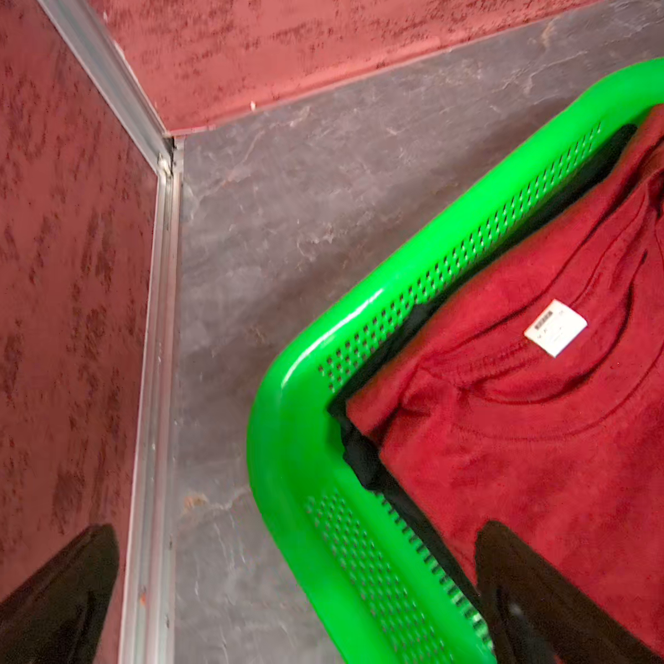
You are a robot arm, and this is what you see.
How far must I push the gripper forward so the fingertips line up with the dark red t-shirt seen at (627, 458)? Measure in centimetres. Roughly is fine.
Roughly 8 cm.
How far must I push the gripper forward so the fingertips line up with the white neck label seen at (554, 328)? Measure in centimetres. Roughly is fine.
Roughly 13 cm.
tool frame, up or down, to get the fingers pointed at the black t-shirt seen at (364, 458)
Down.
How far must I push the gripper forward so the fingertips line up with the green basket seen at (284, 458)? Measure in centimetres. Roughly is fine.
Roughly 9 cm.
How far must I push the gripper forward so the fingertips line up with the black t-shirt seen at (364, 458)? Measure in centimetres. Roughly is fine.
Roughly 11 cm.
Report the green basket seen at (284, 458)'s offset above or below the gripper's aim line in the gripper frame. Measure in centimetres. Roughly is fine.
Down by 6 cm.
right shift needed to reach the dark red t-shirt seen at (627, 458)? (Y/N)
Y.
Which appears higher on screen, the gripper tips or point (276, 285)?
Point (276, 285).
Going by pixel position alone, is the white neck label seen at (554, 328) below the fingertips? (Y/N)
N.
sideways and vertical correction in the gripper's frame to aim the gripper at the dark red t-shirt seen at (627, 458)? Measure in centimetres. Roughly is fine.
Right by 18 cm, down by 6 cm.
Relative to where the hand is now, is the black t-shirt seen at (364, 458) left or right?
Right.
